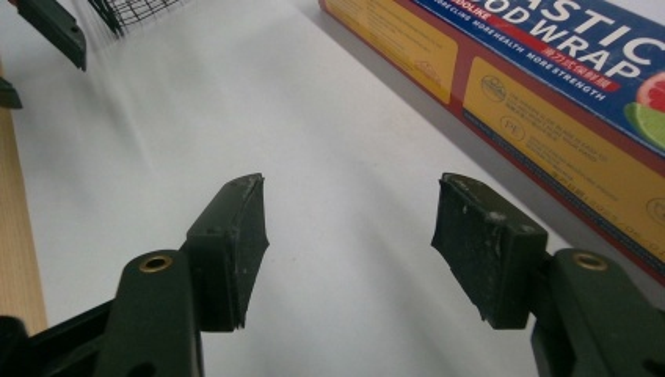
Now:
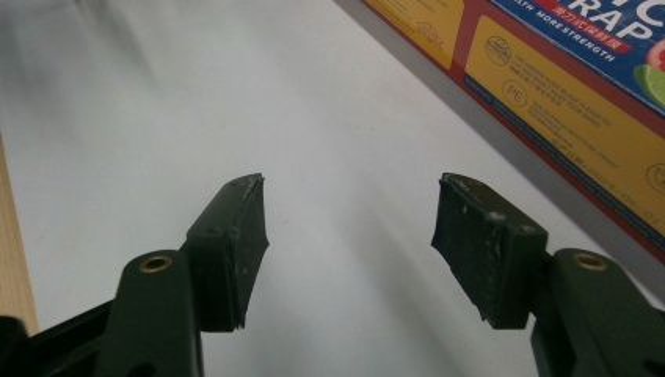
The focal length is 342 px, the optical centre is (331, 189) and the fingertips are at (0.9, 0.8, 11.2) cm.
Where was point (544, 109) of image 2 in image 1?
[542, 143]
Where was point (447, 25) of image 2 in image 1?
[444, 64]
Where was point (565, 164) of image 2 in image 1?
[566, 195]
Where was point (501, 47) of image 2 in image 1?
[495, 86]
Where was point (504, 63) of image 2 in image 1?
[500, 100]
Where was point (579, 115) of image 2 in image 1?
[576, 150]
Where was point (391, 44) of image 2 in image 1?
[391, 81]
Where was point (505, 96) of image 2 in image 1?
[504, 130]
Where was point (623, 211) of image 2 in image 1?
[629, 242]
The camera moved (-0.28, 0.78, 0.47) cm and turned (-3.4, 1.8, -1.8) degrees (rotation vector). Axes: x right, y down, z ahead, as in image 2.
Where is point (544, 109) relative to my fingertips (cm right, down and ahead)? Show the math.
Same point in image 1: (542, 143)
Lens distortion: small
Without the rotation = (542, 143) rotated by (3.4, -1.8, 1.8) degrees = (531, 130)
Disparity in y = 130 - 109 = 21 px
Pixels from centre = 130 - 189 = -59 px
Depth = (focal length × move down - pixels from centre × move ahead) / disparity = (342 × 0.78 - (-59) × 0.47) / 21 = (266.76 - (-27.73)) / 21 = 294.49 / 21 = 14.0 cm
Right of the camera = (x - centre x) × depth / focal length = (544 - 331) × 14.0 / 342 = 8.7 cm
Down from the camera = (y - centre y) × depth / focal length = (109 - 189) × 14.0 / 342 = -3.3 cm
From the fingertips = (right, down, depth) - fingertips = (8.7, -3.3, 14.0) - (0.9, 0.8, 11.2) = (7.8, -4.1, 2.8) cm
Between the fingers? no
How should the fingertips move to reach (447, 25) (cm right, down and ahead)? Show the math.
Same point in image 1: (444, 64)
Lens distortion: small
Without the rotation = (444, 64) rotated by (3.4, -1.8, 1.8) degrees = (439, 45)
Disparity in y = 45 - 25 = 20 px
Pixels from centre = 45 - 189 = -144 px
Depth = (focal length × move down - pixels from centre × move ahead) / disparity = (342 × 0.78 - (-144) × 0.47) / 20 = (266.76 - (-67.68)) / 20 = 334.44 / 20 = 16.7 cm
Right of the camera = (x - centre x) × depth / focal length = (447 - 331) × 16.7 / 342 = 5.7 cm
Down from the camera = (y - centre y) × depth / focal length = (25 - 189) × 16.7 / 342 = -8.0 cm
From the fingertips = (right, down, depth) - fingertips = (5.7, -8.0, 16.7) - (0.9, 0.8, 11.2) = (4.8, -8.8, 5.5) cm
Between the fingers? no
